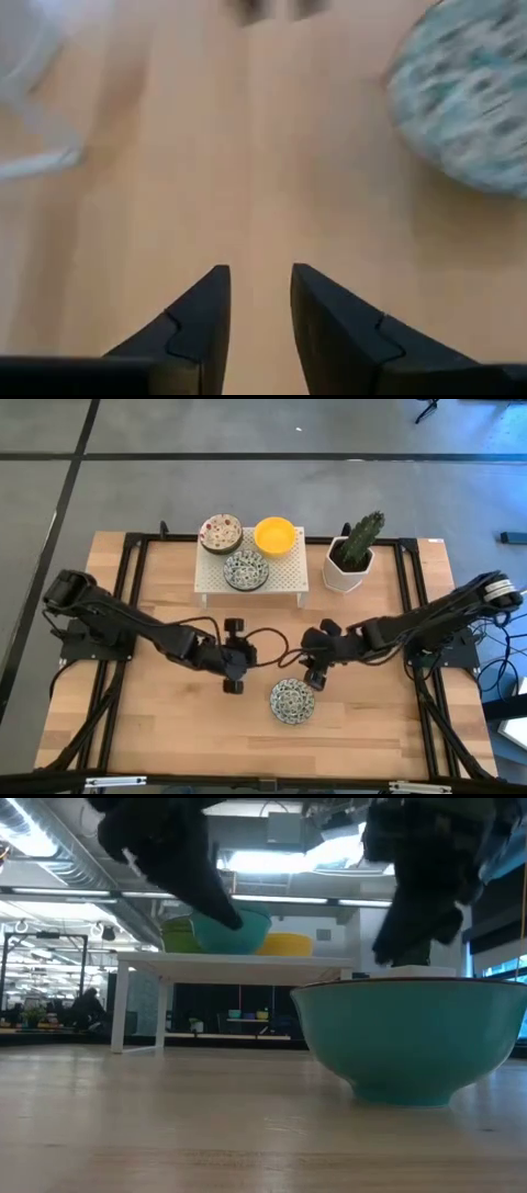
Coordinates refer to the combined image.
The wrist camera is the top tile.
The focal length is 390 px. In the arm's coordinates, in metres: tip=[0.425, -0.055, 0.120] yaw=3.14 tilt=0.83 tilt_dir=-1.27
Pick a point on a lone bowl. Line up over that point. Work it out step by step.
Lone bowl: at (502, 97)
Where the gripper would land: (305, 340)
Gap right in the picture ≈ 0.122 m
Gap up in the picture ≈ 0.120 m
Picture right, in the arm's axes = (cos(yaw), sin(yaw)) = (cos(3.14), sin(3.14)) = (-1.000, 0.002)
Picture up, in the arm's axes = (-sin(yaw), cos(yaw)) = (-0.002, -1.000)
Move = gap right · picture right + gap up · picture up = 0.122 · (-1.000, 0.002) + 0.120 · (-0.002, -1.000) = (-0.122, -0.120) m
New position = tip + move = (0.425, -0.055) + (-0.122, -0.120) = (0.303, -0.175) m
Length of the move = √((-0.122)² + (-0.120)²) = 0.171 m
Lined up before moving (within 0.02 m)? 0.171 ≥ 0.02, so no
